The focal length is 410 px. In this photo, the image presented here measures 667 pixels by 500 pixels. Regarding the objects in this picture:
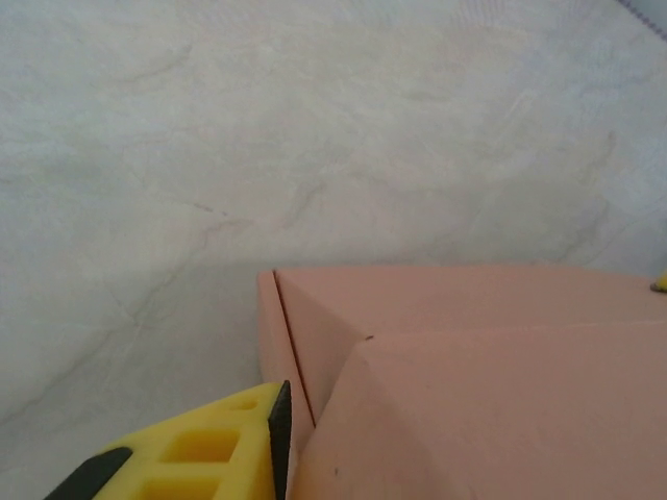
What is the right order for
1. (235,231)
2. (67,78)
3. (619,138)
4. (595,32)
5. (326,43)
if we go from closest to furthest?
(235,231), (67,78), (326,43), (619,138), (595,32)

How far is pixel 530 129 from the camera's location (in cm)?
32.5

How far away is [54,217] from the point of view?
19.0cm

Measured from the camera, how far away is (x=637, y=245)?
0.278 meters

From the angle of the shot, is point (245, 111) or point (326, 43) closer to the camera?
point (245, 111)

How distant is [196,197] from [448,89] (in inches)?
8.88

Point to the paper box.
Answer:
[469,355]

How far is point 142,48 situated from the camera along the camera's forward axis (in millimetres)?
268

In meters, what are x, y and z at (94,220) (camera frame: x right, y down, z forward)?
(-0.111, -0.015, 0.194)

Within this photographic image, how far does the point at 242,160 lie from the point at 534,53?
33.3cm

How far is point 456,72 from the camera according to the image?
1.131 ft

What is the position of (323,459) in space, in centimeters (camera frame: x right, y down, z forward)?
(-0.1, 4.4, 8.5)

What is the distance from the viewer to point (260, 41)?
0.302 metres

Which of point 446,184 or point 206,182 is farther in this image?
point 446,184

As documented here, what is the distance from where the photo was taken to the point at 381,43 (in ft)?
1.120

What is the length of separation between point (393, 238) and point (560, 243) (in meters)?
0.117

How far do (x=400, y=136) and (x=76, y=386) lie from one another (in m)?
0.232

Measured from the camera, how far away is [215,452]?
7.0cm
